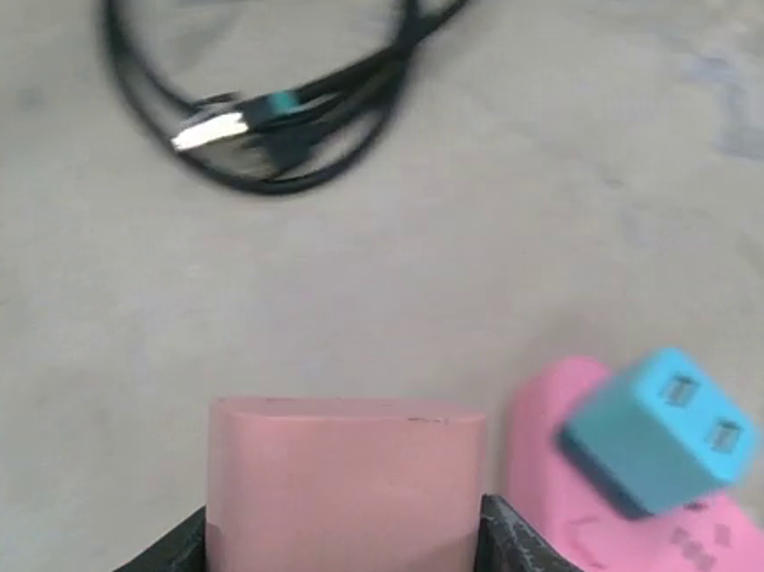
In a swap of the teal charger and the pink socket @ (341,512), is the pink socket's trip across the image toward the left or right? Right
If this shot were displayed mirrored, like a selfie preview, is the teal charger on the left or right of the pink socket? Left
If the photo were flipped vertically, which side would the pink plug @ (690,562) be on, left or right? Right
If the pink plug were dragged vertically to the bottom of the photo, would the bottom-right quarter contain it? Yes
